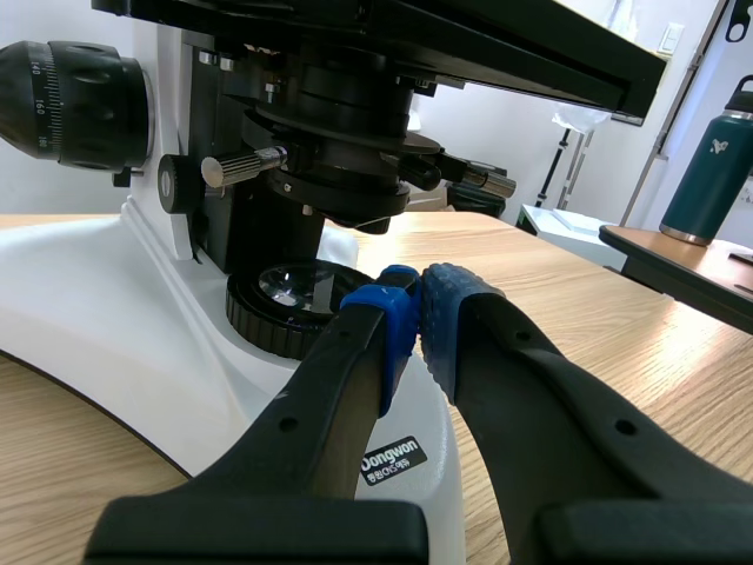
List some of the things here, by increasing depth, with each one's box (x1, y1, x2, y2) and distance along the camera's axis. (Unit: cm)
- white microscope: [0, 0, 664, 565], 17.8 cm
- green water bottle: [660, 75, 753, 246], 85.6 cm

